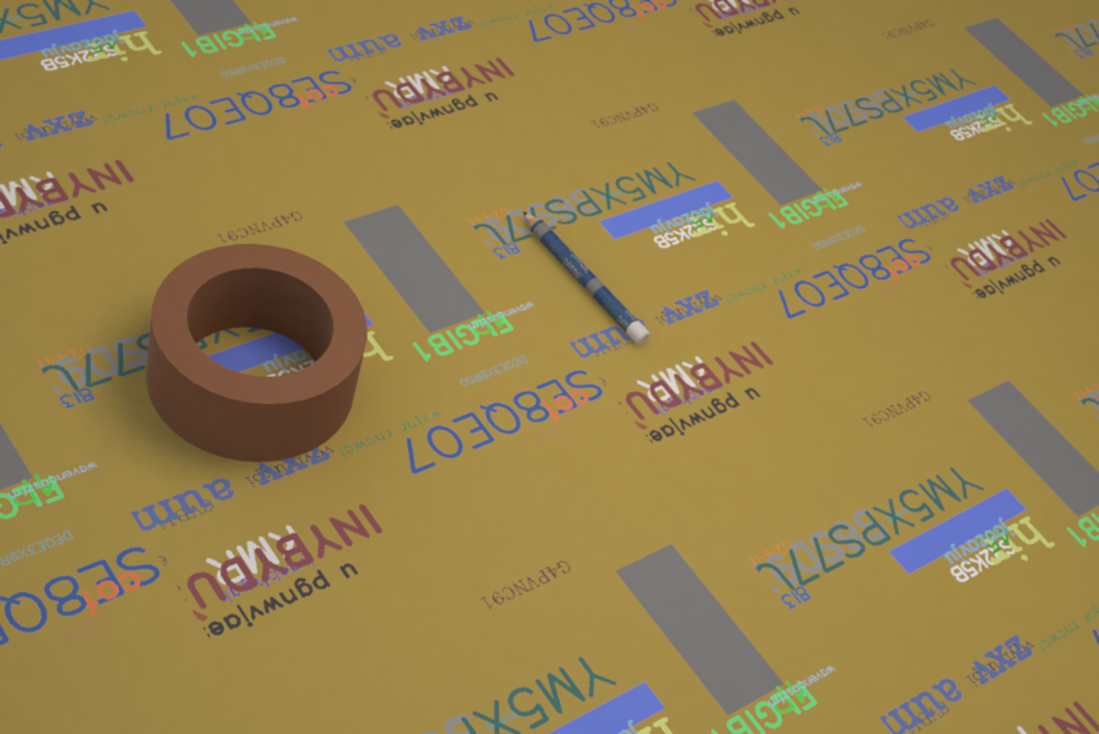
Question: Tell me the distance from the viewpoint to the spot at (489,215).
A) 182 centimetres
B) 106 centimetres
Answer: B

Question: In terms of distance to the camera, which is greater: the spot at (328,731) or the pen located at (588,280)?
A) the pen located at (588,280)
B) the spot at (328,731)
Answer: A

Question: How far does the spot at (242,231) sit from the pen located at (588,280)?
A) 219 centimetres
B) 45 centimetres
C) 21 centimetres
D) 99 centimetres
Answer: C

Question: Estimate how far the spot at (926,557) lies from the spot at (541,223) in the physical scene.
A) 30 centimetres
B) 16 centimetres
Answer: A

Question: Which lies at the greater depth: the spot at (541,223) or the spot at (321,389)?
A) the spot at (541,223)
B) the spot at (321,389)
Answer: A

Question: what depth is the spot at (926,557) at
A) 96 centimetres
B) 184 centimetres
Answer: A

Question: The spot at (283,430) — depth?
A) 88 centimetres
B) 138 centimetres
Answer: A

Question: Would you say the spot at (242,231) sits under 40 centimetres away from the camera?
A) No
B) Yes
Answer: A

